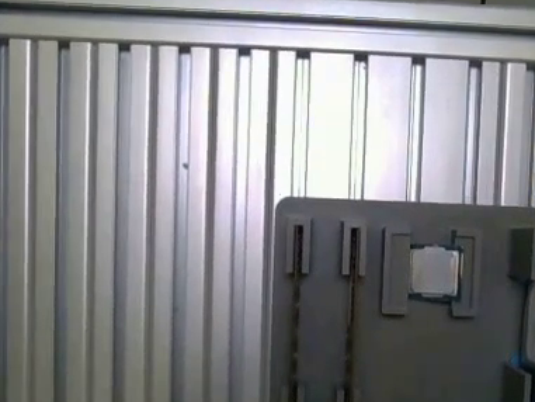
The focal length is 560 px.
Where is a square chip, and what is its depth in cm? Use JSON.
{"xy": [436, 271], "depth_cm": 36.7}
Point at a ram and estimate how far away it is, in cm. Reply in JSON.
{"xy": [350, 331], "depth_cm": 37.2}
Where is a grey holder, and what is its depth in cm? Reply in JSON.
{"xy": [424, 361], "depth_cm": 37.8}
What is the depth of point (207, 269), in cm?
37.8
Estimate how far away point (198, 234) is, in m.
0.38
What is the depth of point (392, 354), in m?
0.38
